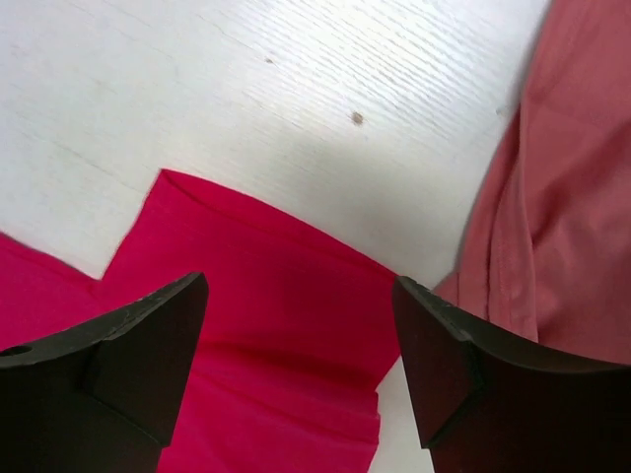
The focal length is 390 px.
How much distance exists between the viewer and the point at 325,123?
7.87 inches

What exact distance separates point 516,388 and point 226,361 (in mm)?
211

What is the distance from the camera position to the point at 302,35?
0.188 metres

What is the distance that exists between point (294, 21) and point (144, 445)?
0.608ft

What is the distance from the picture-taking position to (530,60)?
6.89 inches

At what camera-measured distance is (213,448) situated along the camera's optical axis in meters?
0.264

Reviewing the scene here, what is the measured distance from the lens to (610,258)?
195mm

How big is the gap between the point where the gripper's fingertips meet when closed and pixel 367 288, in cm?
8.5

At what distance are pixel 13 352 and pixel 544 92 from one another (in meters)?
0.219

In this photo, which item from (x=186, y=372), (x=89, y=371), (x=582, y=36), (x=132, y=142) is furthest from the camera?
(x=132, y=142)

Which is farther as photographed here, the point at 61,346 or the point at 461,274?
the point at 461,274

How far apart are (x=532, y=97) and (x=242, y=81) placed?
0.143 m

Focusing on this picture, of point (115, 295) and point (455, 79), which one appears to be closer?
point (455, 79)

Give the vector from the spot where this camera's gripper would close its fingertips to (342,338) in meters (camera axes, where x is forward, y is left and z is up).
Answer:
(0.087, -0.023, -0.042)

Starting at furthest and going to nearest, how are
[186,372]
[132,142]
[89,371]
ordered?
[132,142]
[186,372]
[89,371]

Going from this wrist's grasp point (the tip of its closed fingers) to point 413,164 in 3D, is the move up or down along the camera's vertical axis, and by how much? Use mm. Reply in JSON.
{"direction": "up", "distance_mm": 57}

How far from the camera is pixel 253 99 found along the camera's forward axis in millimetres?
202

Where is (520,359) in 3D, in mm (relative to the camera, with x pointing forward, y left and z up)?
(70, -38, -21)

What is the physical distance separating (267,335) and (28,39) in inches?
8.44

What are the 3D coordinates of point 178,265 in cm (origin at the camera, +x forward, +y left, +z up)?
(23.6, 8.4, -1.4)

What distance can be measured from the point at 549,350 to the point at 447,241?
134 mm

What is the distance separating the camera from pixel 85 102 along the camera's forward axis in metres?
0.216

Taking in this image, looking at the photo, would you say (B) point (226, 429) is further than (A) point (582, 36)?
Yes

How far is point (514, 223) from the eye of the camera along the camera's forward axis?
0.647 ft

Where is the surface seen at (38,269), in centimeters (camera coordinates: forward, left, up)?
(24.3, 17.6, -1.7)

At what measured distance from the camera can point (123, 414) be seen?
0.086 metres

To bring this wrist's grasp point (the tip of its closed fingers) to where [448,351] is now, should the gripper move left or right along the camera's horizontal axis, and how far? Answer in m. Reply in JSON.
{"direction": "right", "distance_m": 0.038}
